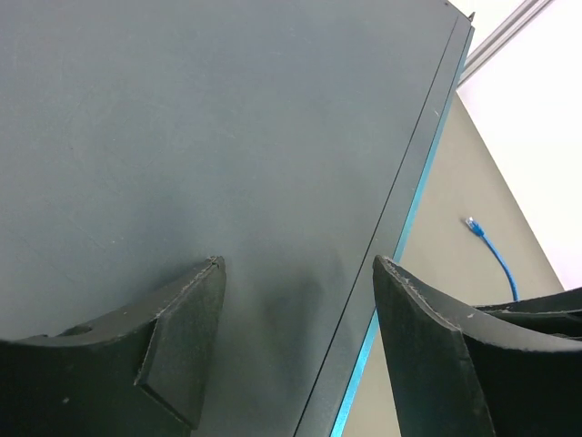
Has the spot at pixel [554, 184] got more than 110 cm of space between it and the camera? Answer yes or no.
no
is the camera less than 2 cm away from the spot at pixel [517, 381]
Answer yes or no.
no
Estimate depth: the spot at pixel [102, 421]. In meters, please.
0.064 m
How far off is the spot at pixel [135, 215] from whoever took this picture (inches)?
5.8 in
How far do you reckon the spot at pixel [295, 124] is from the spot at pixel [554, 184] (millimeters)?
755 mm
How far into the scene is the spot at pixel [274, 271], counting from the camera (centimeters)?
16.3 cm
